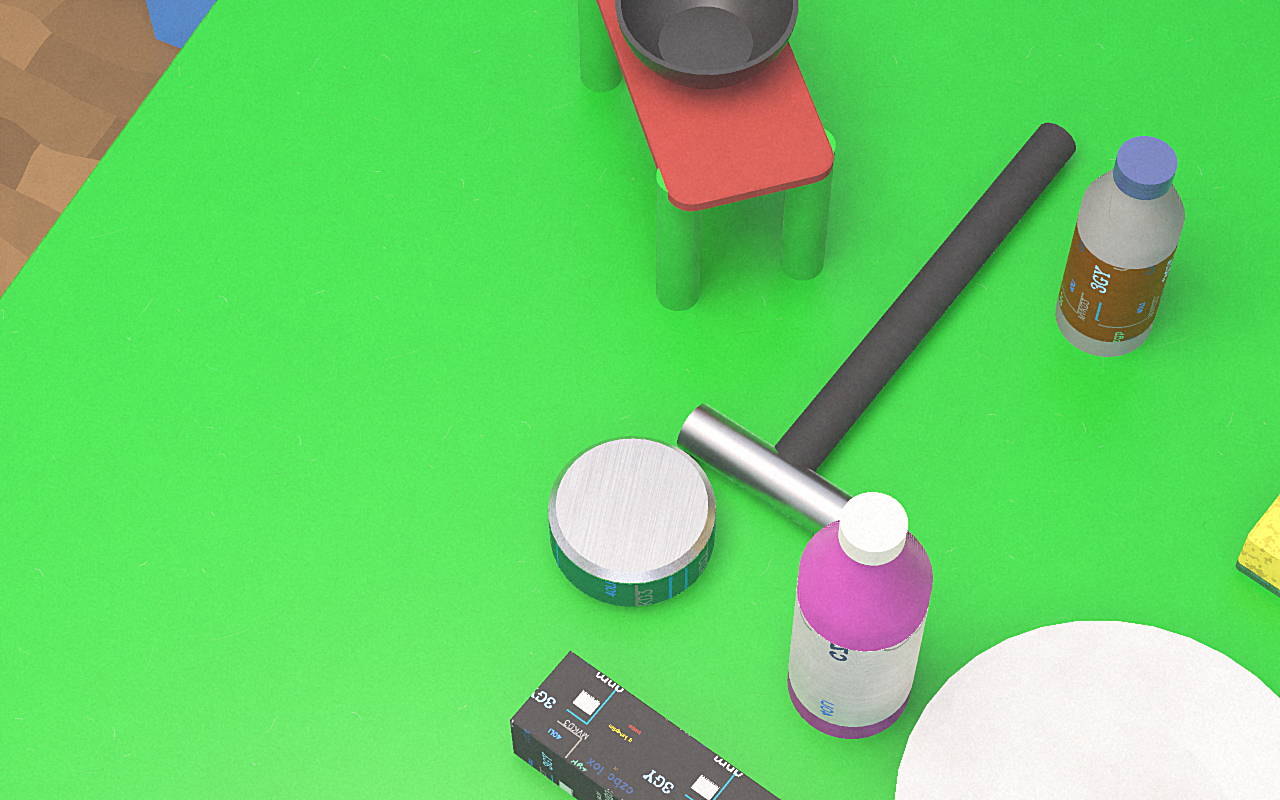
1. Quick one: depth of the point at x=104, y=74?
Options: 6.71 m | 4.15 m | 2.57 m
2.57 m
2. What is the true 3D distance from the can seen at x=632, y=521 to the bottle seen at x=859, y=619?
Options: 0.17 m | 0.28 m
0.17 m
3. How far away from the viewer does the can seen at x=632, y=521 sit?
Options: 2.39 m | 1.28 m
1.28 m
4. Say how far the point at x=901, y=312 is from the hammer seen at x=876, y=354.
Options: 0.06 m | 0.03 m
0.03 m
5. From the camera, how far is the bottle seen at x=859, y=619?
Options: 1.15 m | 3.88 m | 2.11 m
1.15 m
6. Find the distance between the hammer seen at x=876, y=354 and the camera.
Options: 1.34 m | 0.49 m | 0.81 m
1.34 m
7. Is the point at x=973, y=254 more distant from the camera than 0.8 m?
Options: No | Yes
Yes
8. How far into the scene is the point at x=1009, y=171, counting from the camera?
Options: 1.40 m | 0.67 m
1.40 m
